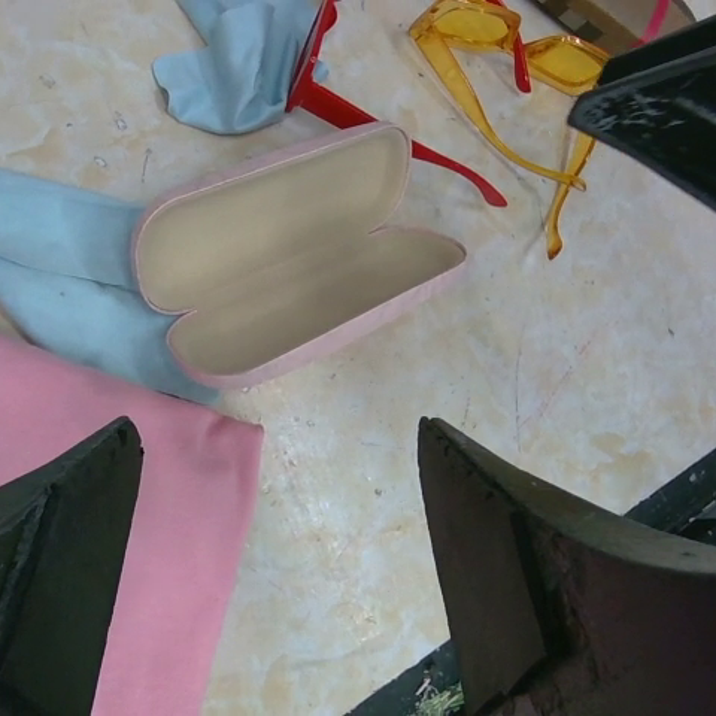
Horizontally speaking, is the light blue cloth seen at (45, 245) right of the tool tip? True or false? -> False.
How deep is the pink case seen at (276, 261) relative to the fingertips, in the gripper's pointing direction? Answer in mm. -> 156
how much to nudge the hand left or right for the pink case seen at (276, 261)
Answer in mm. -> 2 to the left
Measured only along the gripper's pointing direction, how far away from the fingertips is the light blue cloth seen at (45, 245)? Answer in mm. -> 126
